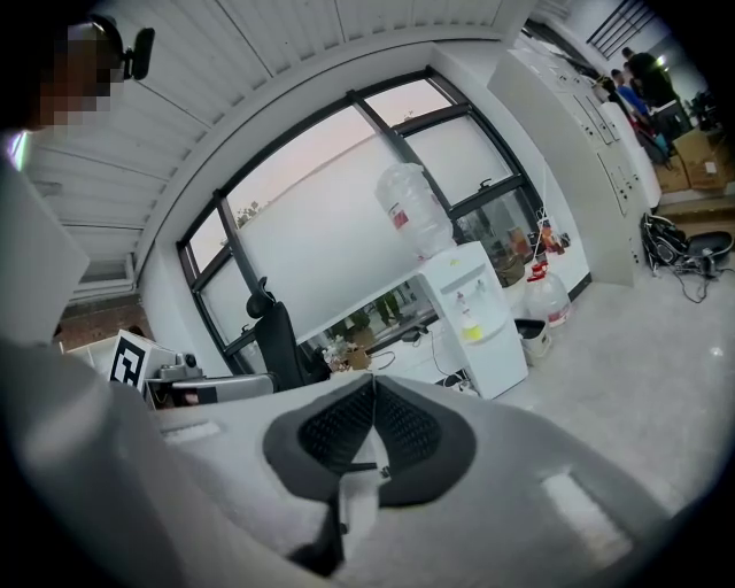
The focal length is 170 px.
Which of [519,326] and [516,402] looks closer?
[516,402]

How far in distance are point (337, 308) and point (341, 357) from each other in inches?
16.64

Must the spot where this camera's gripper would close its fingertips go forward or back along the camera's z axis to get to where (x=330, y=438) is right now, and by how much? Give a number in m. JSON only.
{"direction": "back", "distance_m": 0.040}

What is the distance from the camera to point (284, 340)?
78.3cm

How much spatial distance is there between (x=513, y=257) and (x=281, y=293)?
78.45 inches

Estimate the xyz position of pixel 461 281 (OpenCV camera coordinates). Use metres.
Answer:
(0.408, -0.038, 0.732)

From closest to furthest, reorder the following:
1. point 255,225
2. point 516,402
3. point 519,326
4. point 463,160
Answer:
point 516,402, point 519,326, point 463,160, point 255,225

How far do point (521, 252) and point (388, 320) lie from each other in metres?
1.475

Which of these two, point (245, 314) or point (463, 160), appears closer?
point (463, 160)

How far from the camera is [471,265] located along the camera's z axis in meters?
0.706

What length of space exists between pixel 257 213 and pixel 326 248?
854mm

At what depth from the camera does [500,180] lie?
1177mm

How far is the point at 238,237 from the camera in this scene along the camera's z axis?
58.20 inches

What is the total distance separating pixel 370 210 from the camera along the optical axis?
53.96 inches

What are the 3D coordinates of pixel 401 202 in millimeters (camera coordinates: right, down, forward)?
(144, -410, 755)

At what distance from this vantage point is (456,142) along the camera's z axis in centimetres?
119.3

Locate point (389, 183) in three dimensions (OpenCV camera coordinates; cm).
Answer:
(9.0, -50.2, 73.6)

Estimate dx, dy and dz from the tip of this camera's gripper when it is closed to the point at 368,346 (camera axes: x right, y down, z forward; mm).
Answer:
(-15, 447, 1408)

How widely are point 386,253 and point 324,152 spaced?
1133 mm

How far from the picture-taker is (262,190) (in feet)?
4.733

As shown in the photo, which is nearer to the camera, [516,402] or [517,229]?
[516,402]

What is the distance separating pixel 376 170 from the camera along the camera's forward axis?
1323 mm

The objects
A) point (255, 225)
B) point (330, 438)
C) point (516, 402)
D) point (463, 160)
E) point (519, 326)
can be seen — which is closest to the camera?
point (330, 438)

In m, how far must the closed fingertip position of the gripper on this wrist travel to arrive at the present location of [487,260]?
0.819

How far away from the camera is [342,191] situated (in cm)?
136.8

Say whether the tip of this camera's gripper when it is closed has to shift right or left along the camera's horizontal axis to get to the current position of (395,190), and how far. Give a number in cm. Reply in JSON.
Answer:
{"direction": "right", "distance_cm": 12.3}

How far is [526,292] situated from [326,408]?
1267 millimetres
